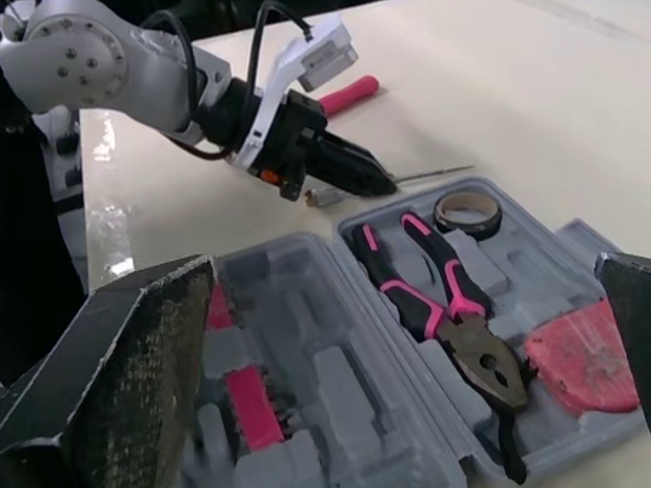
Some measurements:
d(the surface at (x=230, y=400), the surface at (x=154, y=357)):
21.0cm.
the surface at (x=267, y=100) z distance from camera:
36.0cm.
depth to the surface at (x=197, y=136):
39.0cm.
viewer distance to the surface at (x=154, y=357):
7.4cm.
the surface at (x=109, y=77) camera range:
34.1cm.
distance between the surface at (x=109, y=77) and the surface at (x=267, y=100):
9.5cm.
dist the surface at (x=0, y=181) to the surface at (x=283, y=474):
80.3cm.
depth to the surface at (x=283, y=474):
24.0cm.
